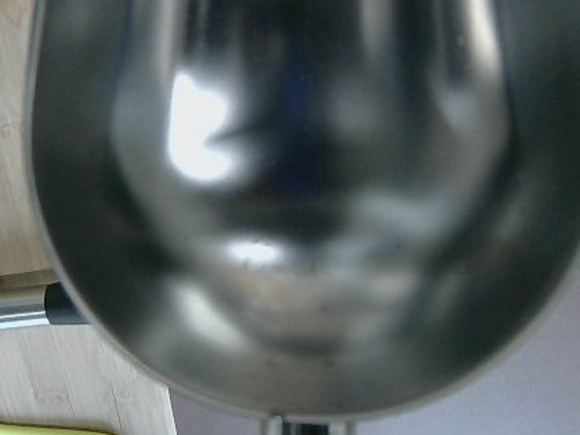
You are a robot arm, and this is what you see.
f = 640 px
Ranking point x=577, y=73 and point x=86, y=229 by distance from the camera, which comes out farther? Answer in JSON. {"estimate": "point x=577, y=73"}
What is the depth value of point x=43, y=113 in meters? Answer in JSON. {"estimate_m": 0.118}
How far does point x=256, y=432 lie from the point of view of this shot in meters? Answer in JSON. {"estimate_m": 0.460}
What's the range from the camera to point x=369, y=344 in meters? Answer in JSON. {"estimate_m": 0.104}
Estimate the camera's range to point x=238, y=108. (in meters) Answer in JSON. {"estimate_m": 0.123}
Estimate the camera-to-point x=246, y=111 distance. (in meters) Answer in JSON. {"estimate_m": 0.123}
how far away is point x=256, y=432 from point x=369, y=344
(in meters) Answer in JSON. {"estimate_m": 0.382}
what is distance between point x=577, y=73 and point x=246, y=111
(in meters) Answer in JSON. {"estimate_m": 0.069}
